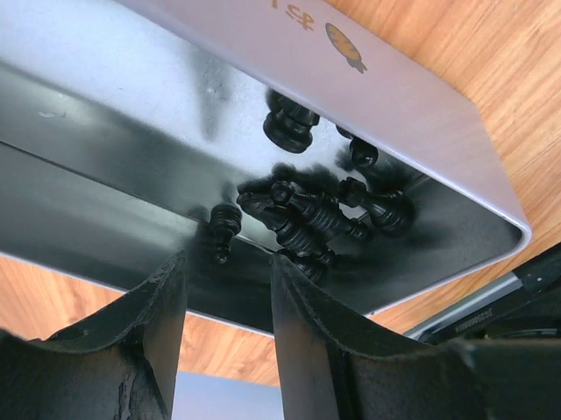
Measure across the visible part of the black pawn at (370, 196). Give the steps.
Physical size: about 3.1 cm
Edges: (348, 178), (410, 227)
Apparent size = sqrt((410 - 348)^2 + (227 - 178)^2) = 79 px
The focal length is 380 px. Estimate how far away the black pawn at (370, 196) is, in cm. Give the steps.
Depth = focal length * physical size / apparent size = 380 * 3.1 / 79 = 14.9 cm
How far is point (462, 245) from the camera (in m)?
0.12
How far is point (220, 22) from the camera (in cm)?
7.1
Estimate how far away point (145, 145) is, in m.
0.15
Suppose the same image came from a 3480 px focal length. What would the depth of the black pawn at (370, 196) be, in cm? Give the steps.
Depth = focal length * physical size / apparent size = 3480 * 3.1 / 79 = 136.6 cm
